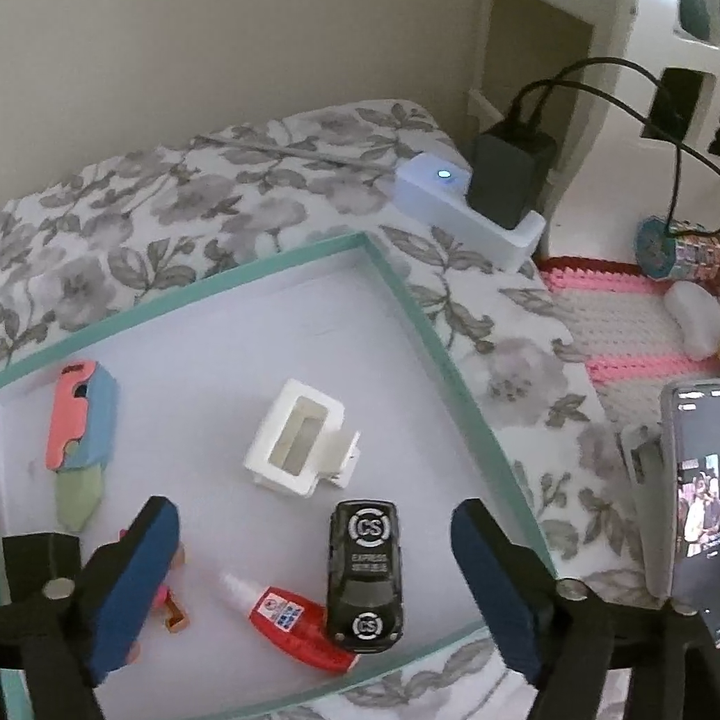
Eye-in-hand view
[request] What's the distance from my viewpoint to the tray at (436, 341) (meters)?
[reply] I'd estimate 0.221 meters.
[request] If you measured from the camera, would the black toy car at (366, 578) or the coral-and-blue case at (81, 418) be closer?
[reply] the black toy car
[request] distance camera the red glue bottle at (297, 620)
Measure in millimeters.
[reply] The red glue bottle at (297, 620) sits about 170 millimeters away.
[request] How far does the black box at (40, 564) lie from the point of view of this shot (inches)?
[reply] The camera is 6.9 inches from the black box at (40, 564).
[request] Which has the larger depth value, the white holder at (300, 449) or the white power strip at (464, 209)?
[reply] The white power strip, it's more distant.
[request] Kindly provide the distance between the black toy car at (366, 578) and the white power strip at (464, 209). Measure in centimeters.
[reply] Close to 24.4 centimeters.
